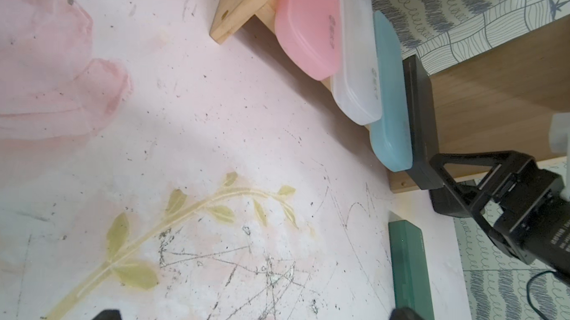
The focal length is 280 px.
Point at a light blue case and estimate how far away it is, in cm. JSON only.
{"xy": [391, 135], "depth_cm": 31.4}
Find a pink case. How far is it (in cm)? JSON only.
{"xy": [307, 19], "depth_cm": 24.0}
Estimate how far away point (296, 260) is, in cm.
28.4
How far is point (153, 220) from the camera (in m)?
0.20
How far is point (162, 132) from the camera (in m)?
0.22
